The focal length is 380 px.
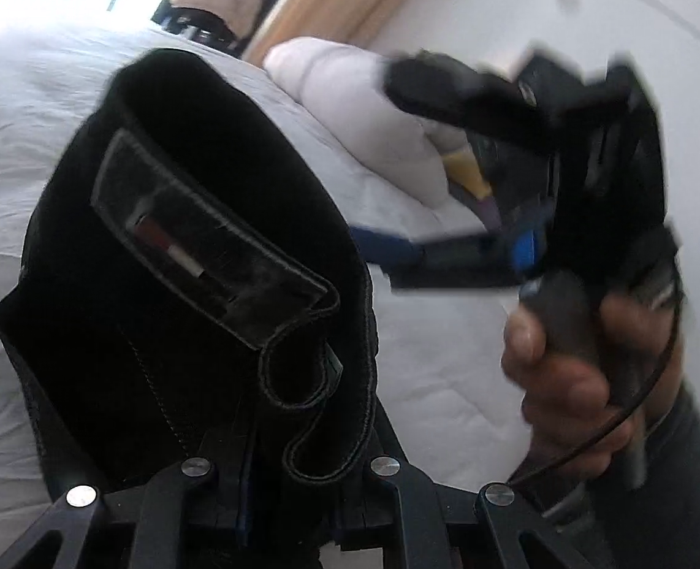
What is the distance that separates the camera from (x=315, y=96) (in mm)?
1187

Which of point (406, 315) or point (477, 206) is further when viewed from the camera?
point (477, 206)

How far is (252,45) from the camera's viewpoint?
214.2 cm

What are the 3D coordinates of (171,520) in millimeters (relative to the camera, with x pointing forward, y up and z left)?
(54, -44, 32)

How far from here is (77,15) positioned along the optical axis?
712 millimetres

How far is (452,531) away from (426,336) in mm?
509

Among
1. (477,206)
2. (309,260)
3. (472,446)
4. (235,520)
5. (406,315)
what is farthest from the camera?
(477,206)

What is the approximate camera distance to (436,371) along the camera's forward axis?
0.51 meters

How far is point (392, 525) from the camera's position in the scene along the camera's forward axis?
0.07 meters

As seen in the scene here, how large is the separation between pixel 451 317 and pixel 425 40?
2.37m

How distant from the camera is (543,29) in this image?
5.766 ft

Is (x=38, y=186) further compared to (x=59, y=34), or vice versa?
(x=59, y=34)

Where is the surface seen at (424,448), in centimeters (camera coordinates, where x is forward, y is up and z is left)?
(36.9, -17.1, -8.3)

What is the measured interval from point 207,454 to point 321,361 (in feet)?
0.13

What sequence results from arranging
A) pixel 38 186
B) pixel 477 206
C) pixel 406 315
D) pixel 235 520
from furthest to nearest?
pixel 477 206 > pixel 406 315 > pixel 38 186 > pixel 235 520

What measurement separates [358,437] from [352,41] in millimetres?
2938

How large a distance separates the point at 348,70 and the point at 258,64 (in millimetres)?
1424

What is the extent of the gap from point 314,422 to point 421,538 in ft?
0.14

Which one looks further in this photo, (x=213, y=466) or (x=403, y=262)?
(x=403, y=262)

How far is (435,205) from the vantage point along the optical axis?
1.27 metres

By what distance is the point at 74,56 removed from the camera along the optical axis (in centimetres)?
48.8

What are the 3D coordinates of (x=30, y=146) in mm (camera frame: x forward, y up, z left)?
(272, 155, 329)

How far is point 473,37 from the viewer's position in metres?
2.03
